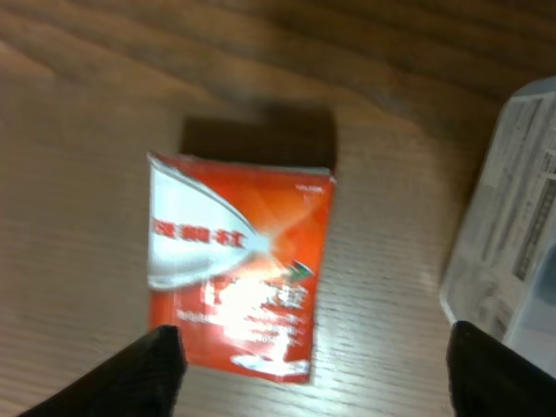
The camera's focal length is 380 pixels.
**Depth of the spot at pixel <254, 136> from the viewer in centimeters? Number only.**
17

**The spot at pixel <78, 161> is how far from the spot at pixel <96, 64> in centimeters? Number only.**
4

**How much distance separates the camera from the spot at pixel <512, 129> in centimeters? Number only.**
13

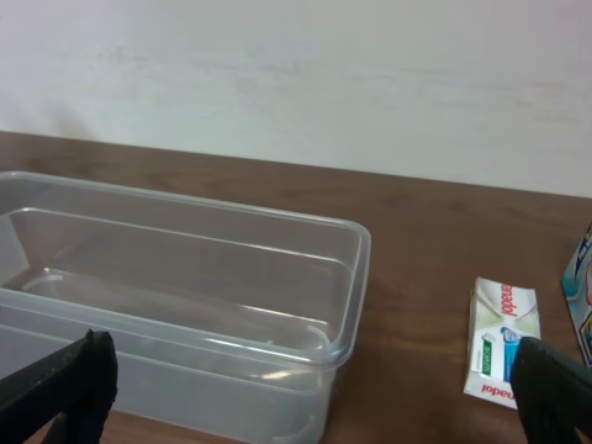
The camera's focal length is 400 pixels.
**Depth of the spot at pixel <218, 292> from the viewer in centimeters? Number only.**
36

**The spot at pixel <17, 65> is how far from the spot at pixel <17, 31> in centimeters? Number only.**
6

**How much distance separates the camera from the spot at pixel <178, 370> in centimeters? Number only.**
22

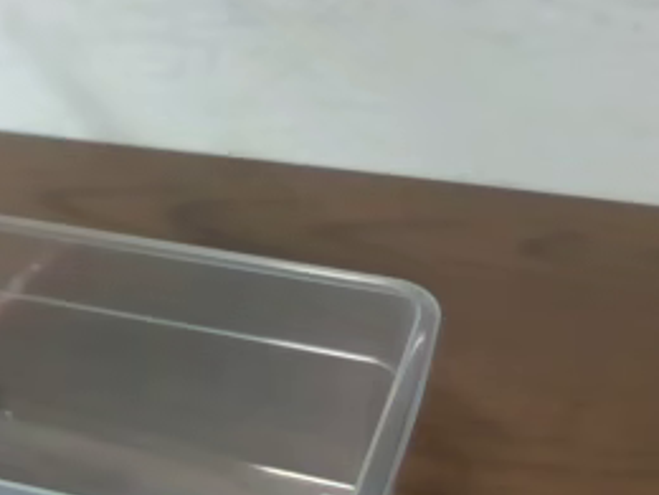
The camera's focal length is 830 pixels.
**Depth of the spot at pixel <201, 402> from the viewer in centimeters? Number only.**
34

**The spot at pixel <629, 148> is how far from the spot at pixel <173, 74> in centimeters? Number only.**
34

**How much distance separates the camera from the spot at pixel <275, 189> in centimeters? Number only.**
60

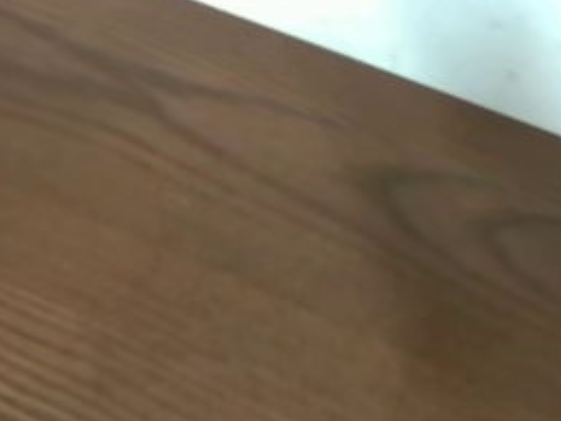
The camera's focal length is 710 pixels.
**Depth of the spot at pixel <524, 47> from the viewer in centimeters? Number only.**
49

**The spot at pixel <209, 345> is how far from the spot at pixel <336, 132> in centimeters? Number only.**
19

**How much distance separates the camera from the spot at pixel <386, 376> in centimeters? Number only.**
45

